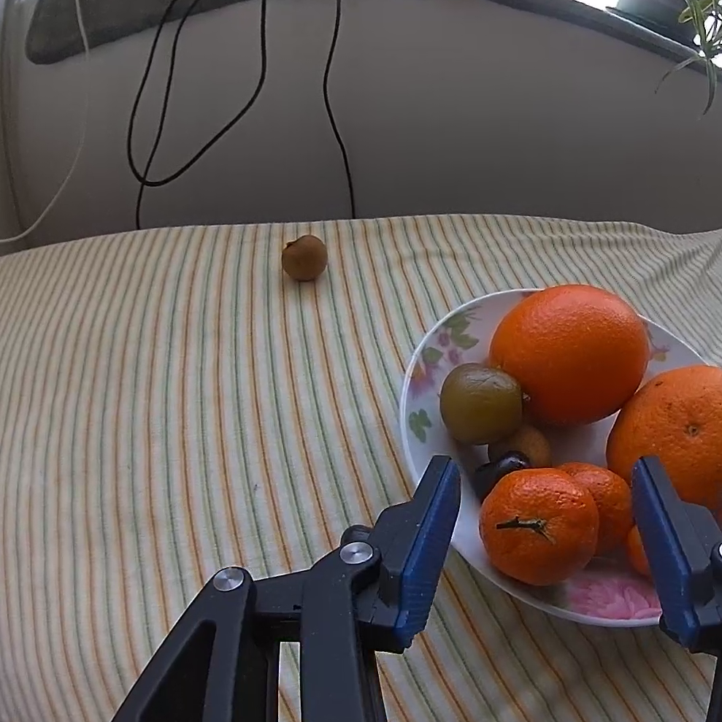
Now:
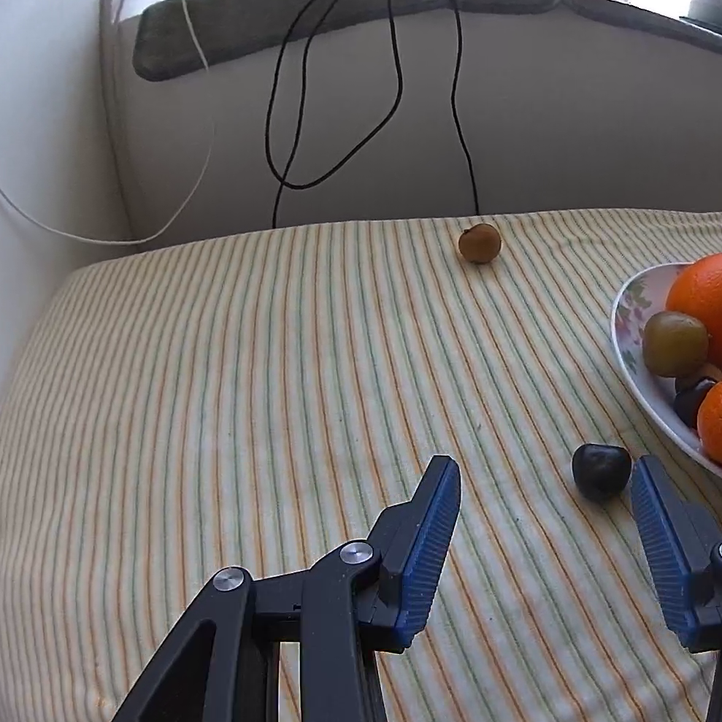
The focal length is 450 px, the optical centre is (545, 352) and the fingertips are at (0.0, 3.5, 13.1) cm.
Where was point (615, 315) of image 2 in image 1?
[415, 362]
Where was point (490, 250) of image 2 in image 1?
[313, 266]
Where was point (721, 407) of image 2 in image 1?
[500, 515]
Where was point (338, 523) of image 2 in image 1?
[119, 581]
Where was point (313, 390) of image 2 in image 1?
[110, 429]
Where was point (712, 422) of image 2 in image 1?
[489, 530]
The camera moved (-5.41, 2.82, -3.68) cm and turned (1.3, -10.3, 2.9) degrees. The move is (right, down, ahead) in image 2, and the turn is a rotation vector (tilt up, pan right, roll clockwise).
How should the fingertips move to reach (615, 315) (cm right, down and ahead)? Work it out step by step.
Match in image 1: (415, 362)
Lens distortion: small
Without the rotation = (415, 362) rotated by (-1.3, 10.3, -2.9) degrees = (500, 376)
Shift in x = 500 − 615 = -115 px
Pixels from centre = 500 − 545 = -45 px
Depth = (focal length × move right − pixels from centre × move ahead) / shift = (450 × (-5.41) − (-45) × (-3.68)) / (-115) = (-2434.5 − 165.6) / (-115) = -2600.1 / (-115) = 22.6 cm
Right of the camera = (x − centre x) × depth / focal length = (615 − 545) × 22.6 / 450 = 3.5 cm
Down from the camera = (y − centre y) × depth / focal length = (315 − 352) × 22.6 / 450 = -1.9 cm
Offset = (right, down, depth) − fingertips = (3.5, -1.9, 22.6) − (0.0, 3.5, 13.1) = (3.5, -5.4, 9.5) cm
Is that point where the fingertips would close? no
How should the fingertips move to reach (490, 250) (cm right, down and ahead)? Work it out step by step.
Match in image 1: (313, 266)
Lens distortion: too large to triangulate
Estimated depth ≈ 28.0 cm
Right of the camera ≈ -3.5 cm
Down from the camera ≈ -6.5 cm
Offset = (right, down, depth) − fingertips = (-3.5, -6.5, 28.0) − (0.0, 3.5, 13.1) = (-3.5, -10.0, 14.9) cm
Is that point where the fingertips would close? no
